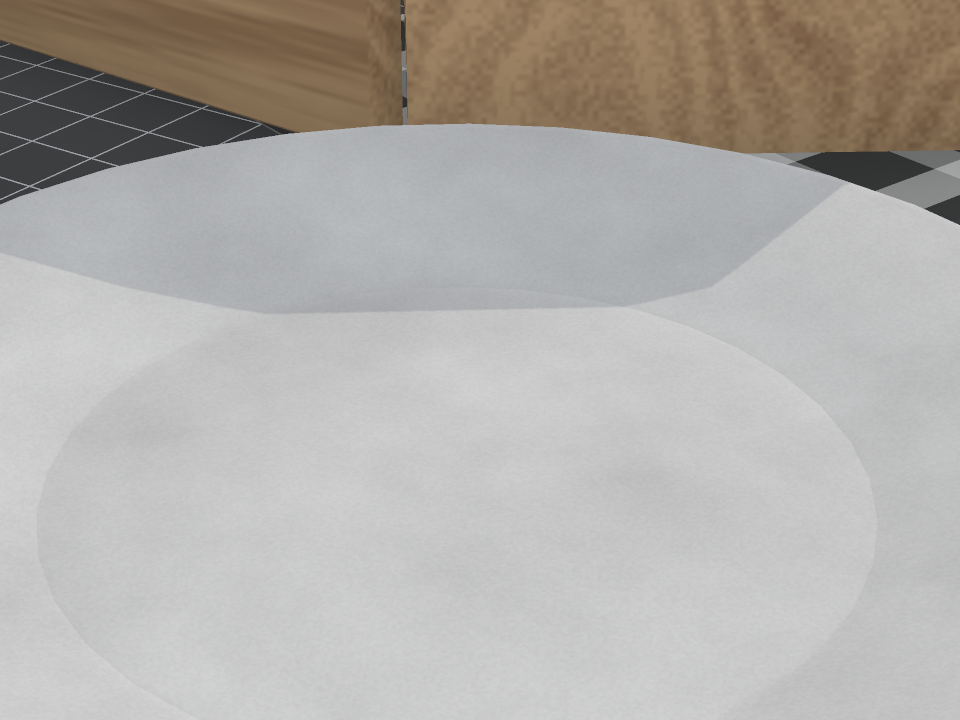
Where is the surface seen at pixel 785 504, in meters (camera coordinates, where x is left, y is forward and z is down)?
(-0.055, 0.290, 0.026)

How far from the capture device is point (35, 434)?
0.306 m

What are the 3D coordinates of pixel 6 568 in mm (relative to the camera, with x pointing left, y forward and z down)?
(79, 270, 35)

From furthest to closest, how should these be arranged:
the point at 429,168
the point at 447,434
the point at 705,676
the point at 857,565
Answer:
the point at 429,168 → the point at 447,434 → the point at 857,565 → the point at 705,676

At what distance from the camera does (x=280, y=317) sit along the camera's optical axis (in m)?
0.351

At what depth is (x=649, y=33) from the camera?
0.425m

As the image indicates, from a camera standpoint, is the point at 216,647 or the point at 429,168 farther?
the point at 429,168

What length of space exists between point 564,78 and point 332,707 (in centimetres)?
23.1

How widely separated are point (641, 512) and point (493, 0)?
180mm

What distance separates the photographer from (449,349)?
0.339 m

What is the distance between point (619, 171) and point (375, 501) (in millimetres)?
131

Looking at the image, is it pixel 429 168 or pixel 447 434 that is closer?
pixel 447 434

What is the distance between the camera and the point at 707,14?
1.389ft

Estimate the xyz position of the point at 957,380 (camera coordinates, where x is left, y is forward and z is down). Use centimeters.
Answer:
(-9.3, 31.4, 0.4)

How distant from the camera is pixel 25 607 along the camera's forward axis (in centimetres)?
26.1

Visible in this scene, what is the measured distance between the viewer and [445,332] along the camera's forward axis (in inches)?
13.60

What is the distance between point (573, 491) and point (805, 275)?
91 millimetres

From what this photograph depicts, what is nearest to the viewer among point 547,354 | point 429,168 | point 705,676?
point 705,676

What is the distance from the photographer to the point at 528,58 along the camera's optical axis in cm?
42.7

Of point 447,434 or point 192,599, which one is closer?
point 192,599

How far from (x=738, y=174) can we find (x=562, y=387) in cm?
8.7

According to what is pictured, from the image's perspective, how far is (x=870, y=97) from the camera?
0.437m

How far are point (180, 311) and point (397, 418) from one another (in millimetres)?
62
